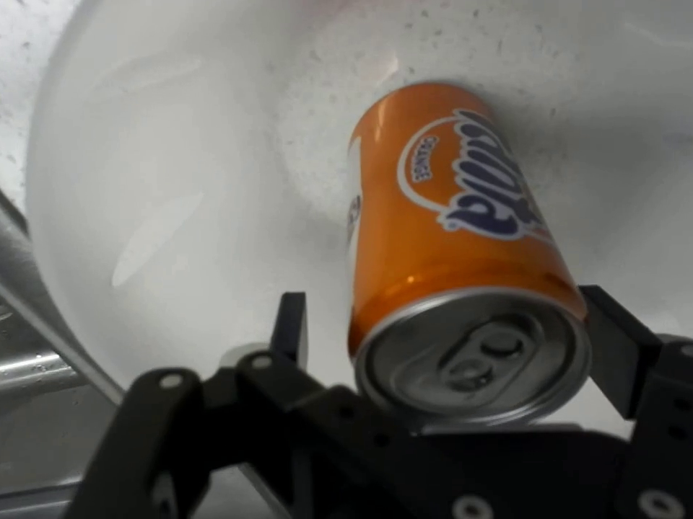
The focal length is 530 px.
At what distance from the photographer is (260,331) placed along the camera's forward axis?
21.9cm

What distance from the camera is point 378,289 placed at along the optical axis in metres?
0.122

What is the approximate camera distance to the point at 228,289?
0.207 metres

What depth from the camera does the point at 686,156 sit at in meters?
0.205

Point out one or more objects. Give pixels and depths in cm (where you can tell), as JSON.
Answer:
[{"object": "clear bowl", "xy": [185, 187]}, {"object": "orange can", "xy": [445, 195], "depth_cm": 13.0}]

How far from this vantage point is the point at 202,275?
19.5cm

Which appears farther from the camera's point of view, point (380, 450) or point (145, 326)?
point (145, 326)

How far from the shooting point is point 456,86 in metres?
0.183

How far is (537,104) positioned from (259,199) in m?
0.110

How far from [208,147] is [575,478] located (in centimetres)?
15.4

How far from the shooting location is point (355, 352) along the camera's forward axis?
0.405 feet

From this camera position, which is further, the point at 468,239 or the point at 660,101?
the point at 660,101

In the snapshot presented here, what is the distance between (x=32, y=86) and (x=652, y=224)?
25.1cm

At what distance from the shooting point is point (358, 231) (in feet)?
0.480

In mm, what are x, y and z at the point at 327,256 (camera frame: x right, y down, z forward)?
(-8, -1, 231)

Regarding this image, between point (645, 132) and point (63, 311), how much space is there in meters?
0.205

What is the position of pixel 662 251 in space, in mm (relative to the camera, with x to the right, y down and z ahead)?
(141, -3, 237)

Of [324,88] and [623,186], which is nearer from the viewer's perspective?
[324,88]
